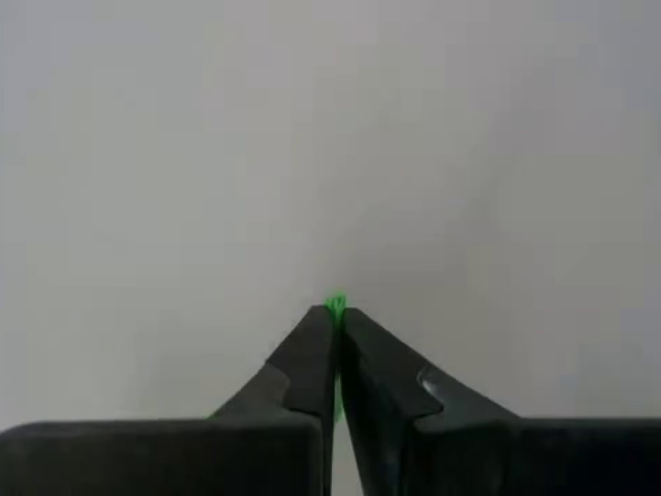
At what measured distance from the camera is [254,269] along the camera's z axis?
166 millimetres

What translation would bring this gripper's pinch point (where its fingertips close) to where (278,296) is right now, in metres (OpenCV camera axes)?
(-0.021, -0.002, 0.056)

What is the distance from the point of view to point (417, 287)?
0.170 meters

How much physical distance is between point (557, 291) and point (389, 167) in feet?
0.256

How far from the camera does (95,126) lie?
0.167 m

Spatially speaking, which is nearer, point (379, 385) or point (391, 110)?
point (379, 385)

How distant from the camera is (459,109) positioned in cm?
17.7

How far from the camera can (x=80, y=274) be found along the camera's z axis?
161mm

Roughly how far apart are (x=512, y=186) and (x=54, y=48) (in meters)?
0.188

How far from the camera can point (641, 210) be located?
0.178m

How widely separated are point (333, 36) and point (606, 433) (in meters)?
0.172

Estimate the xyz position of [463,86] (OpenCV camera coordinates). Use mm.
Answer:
(51, -63, 178)

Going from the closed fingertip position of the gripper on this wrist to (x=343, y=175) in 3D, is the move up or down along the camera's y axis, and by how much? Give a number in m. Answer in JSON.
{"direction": "up", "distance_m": 0.048}

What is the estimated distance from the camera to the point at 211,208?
0.549 ft

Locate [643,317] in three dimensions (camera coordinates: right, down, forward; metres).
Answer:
(0.116, 0.026, 0.175)

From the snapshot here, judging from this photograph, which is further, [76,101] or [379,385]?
[76,101]

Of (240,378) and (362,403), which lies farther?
(240,378)

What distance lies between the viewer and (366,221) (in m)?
0.171

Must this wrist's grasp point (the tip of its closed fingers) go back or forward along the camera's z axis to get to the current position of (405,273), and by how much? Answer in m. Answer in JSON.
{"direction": "forward", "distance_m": 0.060}

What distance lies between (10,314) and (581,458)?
18.6 centimetres

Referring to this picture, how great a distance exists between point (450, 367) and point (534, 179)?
0.078m

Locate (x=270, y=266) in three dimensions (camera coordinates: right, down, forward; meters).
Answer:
(-0.023, 0.007, 0.167)

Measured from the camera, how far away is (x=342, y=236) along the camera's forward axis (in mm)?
170

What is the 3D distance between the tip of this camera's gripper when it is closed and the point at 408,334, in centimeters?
6.5

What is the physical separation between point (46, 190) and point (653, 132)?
23.6 cm
